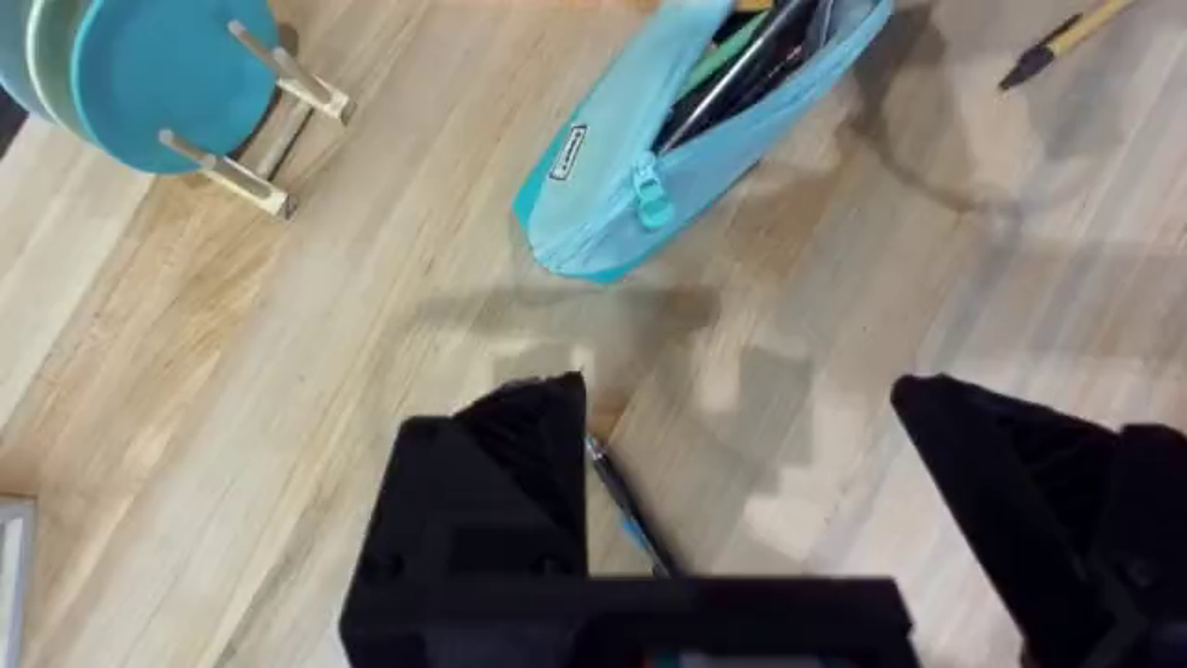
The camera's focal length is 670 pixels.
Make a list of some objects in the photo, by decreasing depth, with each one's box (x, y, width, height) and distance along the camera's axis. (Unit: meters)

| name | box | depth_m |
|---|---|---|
| black pen | [584, 434, 99, 143] | 0.395 |
| light blue pencil case | [514, 0, 378, 282] | 0.328 |
| blue plate | [70, 0, 208, 173] | 0.326 |
| green plate | [26, 0, 65, 139] | 0.295 |

